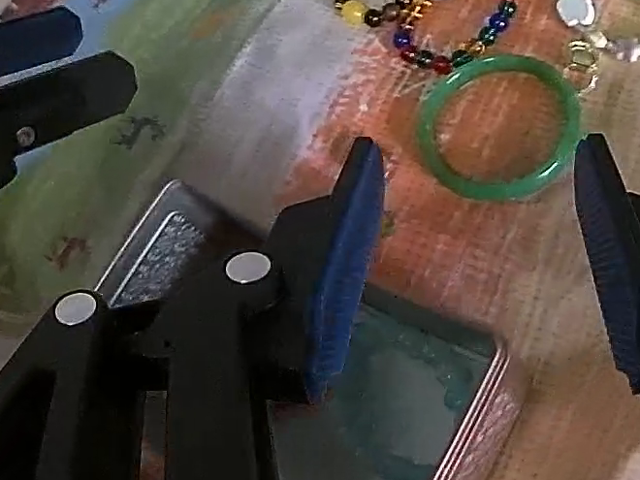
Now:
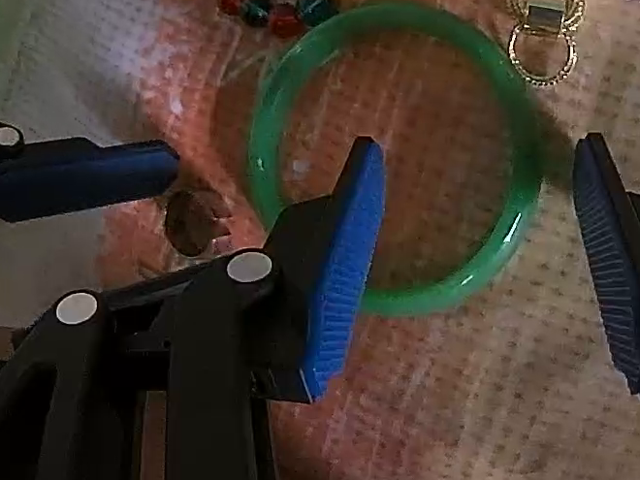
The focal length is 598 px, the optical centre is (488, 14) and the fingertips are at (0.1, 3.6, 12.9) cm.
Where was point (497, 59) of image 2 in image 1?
[561, 81]
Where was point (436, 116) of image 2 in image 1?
[526, 107]
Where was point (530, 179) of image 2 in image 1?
[574, 132]
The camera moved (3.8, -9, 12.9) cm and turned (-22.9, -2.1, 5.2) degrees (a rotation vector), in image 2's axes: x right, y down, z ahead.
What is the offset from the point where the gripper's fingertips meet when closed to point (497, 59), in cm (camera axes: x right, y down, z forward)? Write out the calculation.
In image 1: (561, 81)
Lens distortion: small
Without the rotation = (561, 81) rotated by (22.9, 2.1, -5.2) degrees = (582, -172)
Disparity in y = -172 - 59 = -231 px
Pixels from centre = -172 - 14 = -186 px
Depth = (focal length * move down - pixels from centre * move ahead) / disparity = (598 * (-9) - (-186) * 12.9) / (-231) = (-5382 - (-2399.4)) / (-231) = -2982.6 / (-231) = 12.9 cm
Right of the camera = (x - centre x) * depth / focal length = (497 - 488) * 12.9 / 598 = 0.2 cm
Down from the camera = (y - centre y) * depth / focal length = (59 - 14) * 12.9 / 598 = 1.0 cm
Offset = (right, down, depth) - fingertips = (0.2, 1.0, 12.9) - (0.1, 3.6, 12.9) = (0.1, -2.6, 0.0) cm
If I closed now, would that point be between the fingertips? no
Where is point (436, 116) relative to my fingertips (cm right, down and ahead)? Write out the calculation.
In image 1: (526, 107)
Lens distortion: small
Without the rotation = (526, 107) rotated by (22.9, 2.1, -5.2) degrees = (547, -141)
Disparity in y = -141 - 116 = -257 px
Pixels from centre = -141 - 14 = -155 px
Depth = (focal length * move down - pixels from centre * move ahead) / disparity = (598 * (-9) - (-155) * 12.9) / (-257) = (-5382 - (-1999.5)) / (-257) = -3382.5 / (-257) = 13.2 cm
Right of the camera = (x - centre x) * depth / focal length = (436 - 488) * 13.2 / 598 = -1.1 cm
Down from the camera = (y - centre y) * depth / focal length = (116 - 14) * 13.2 / 598 = 2.3 cm
Offset = (right, down, depth) - fingertips = (-1.1, 2.3, 13.2) - (0.1, 3.6, 12.9) = (-1.2, -1.3, 0.3) cm
If I closed now, would that point be between the fingertips? maybe
